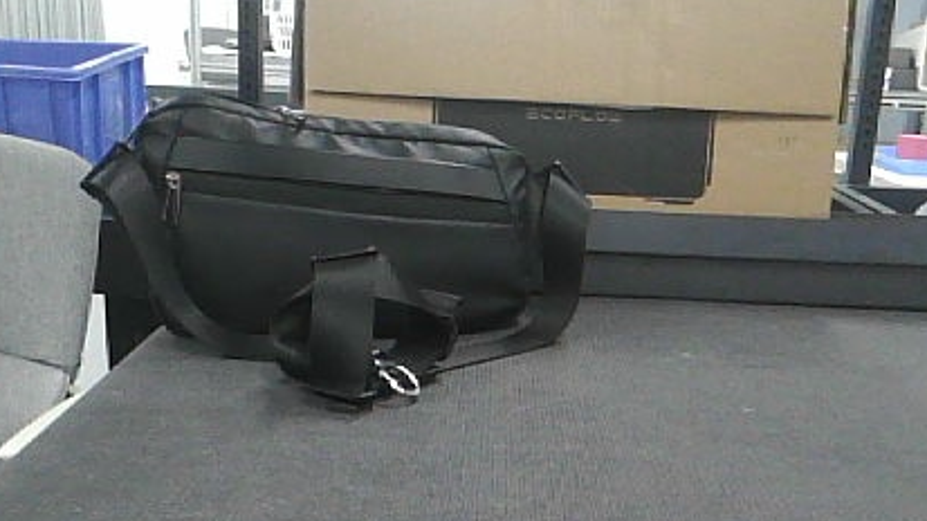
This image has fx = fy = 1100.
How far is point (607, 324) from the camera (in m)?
0.854
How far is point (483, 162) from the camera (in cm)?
79.8
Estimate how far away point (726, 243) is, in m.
0.907
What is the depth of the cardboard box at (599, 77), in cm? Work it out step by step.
Physical size ≈ 43.8 cm
Edges: (302, 64), (843, 88)
Size in pixels = √((843 − 302)² + (88 − 64)²) = 542 px
Depth = focal length × physical size / size in pixels = 1100 × 43.8 / 542 = 88.9 cm
